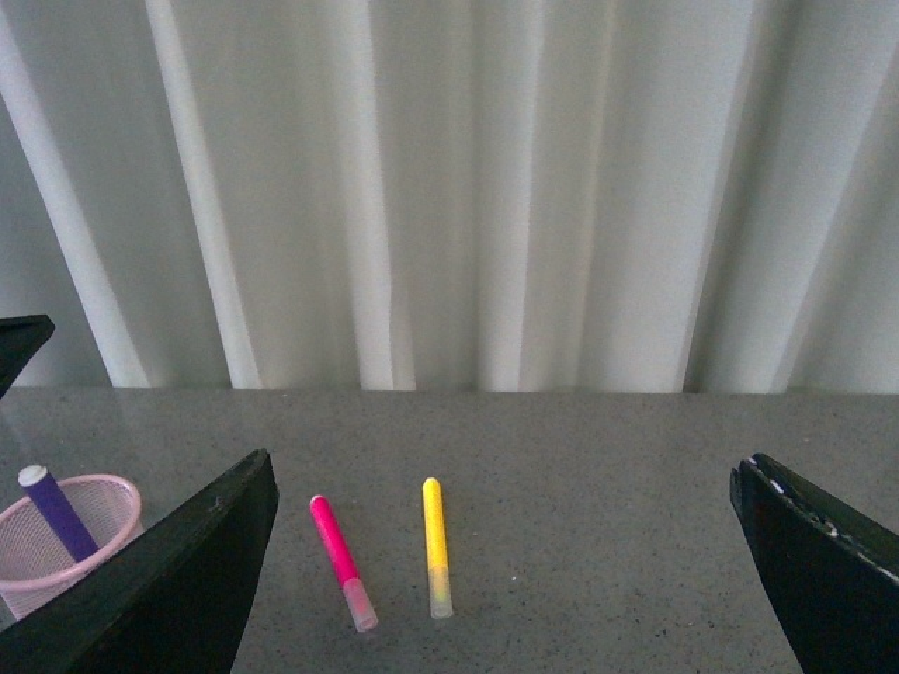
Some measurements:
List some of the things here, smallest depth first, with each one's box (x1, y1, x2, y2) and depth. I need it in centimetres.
1. purple marker: [18, 465, 98, 563], 31.7 cm
2. pink mesh basket: [0, 475, 143, 619], 35.9 cm
3. pink marker: [310, 494, 378, 632], 38.6 cm
4. yellow marker: [423, 477, 452, 619], 40.1 cm

